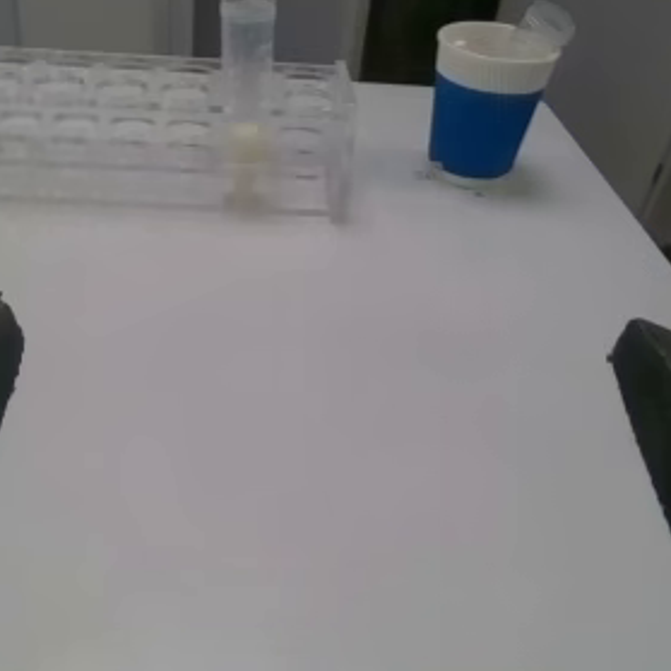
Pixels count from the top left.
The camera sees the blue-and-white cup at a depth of 475 mm.
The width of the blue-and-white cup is 66 mm.
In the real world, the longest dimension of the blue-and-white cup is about 101 mm.
